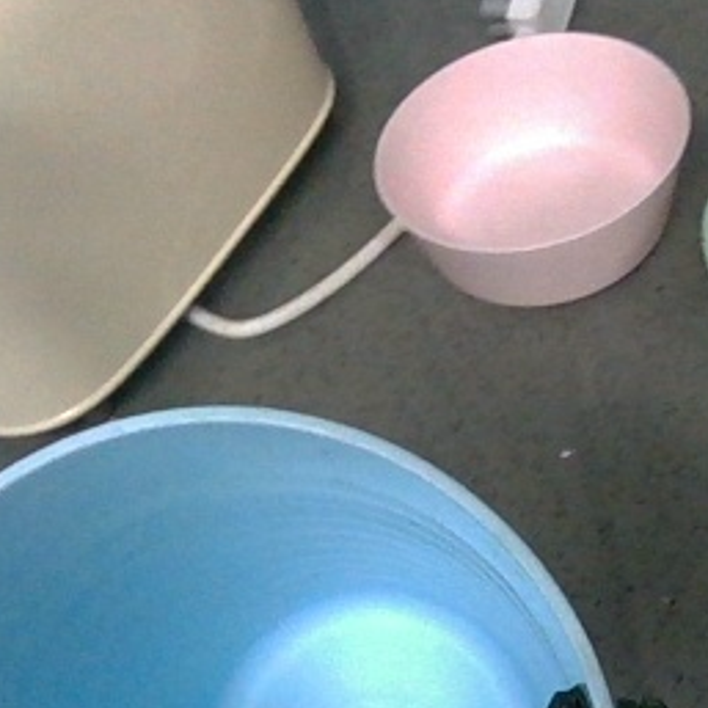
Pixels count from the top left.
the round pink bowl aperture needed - 11.2 centimeters
